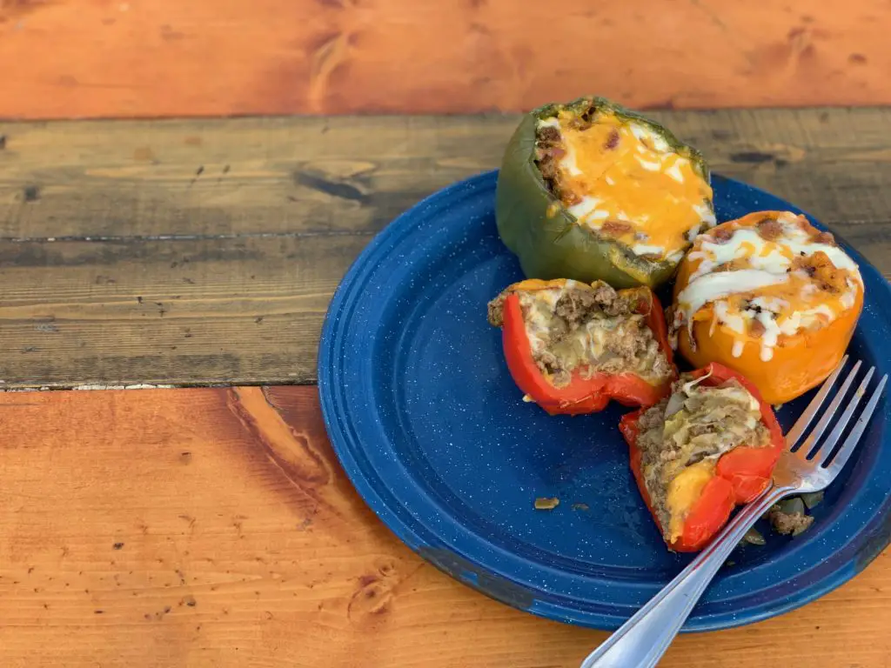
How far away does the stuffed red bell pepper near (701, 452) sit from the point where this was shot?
52.5 cm
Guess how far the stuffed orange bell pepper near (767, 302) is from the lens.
54.1 cm
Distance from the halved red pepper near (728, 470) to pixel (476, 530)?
10.5 cm
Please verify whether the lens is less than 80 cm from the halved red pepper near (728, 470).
yes
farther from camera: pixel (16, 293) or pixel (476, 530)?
pixel (16, 293)
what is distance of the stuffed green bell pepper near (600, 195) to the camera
57.4 cm
